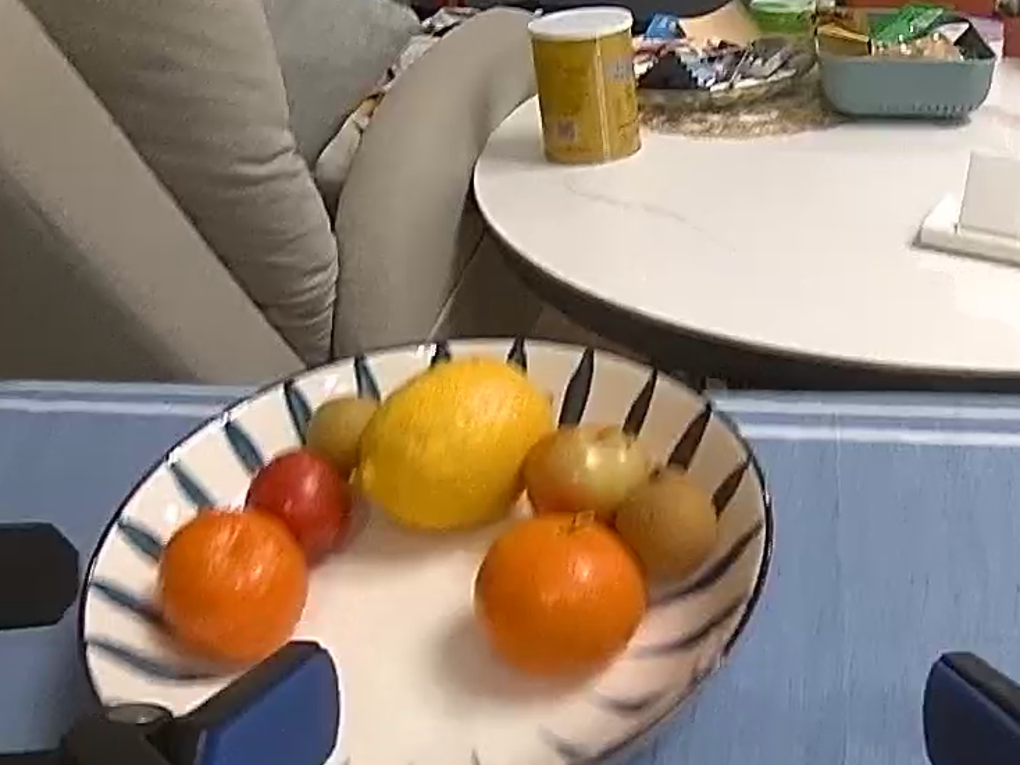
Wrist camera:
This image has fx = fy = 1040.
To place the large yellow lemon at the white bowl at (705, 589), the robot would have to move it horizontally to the right in the image.
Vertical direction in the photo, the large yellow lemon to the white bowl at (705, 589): down.
